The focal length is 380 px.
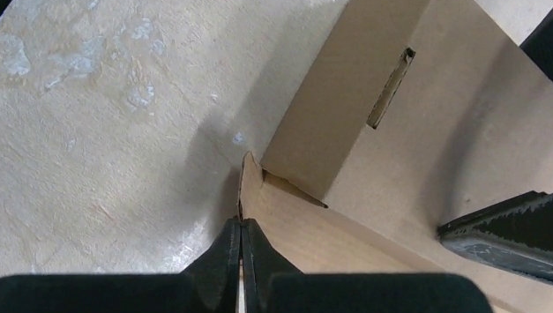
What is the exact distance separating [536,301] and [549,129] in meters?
0.081

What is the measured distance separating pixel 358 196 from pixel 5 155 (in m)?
0.126

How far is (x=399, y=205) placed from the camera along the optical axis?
0.468 feet

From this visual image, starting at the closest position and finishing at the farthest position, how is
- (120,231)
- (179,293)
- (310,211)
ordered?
1. (179,293)
2. (120,231)
3. (310,211)

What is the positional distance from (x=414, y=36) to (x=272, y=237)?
0.106m

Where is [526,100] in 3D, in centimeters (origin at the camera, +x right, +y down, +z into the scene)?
(10.1, -2.3, 16.2)

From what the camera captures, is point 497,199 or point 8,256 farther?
point 497,199

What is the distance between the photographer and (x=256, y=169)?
6.78 inches

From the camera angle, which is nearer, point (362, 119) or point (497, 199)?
point (362, 119)

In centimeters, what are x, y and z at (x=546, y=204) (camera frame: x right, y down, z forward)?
(6.7, 1.2, 10.0)

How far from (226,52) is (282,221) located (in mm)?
82

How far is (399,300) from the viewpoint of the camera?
1.36 inches

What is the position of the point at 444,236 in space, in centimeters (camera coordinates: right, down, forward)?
(6.3, 3.0, 14.8)

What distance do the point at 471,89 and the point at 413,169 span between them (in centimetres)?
3.8

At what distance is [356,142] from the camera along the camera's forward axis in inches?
5.13

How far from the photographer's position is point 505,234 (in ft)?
0.366

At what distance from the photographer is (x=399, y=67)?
0.133m

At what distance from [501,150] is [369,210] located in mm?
66

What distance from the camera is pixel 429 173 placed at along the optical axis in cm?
14.5

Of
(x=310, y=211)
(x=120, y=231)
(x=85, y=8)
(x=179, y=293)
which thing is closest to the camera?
(x=179, y=293)

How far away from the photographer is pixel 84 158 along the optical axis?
0.141 meters

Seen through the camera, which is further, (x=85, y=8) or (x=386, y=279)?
(x=85, y=8)

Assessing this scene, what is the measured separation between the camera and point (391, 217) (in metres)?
0.142
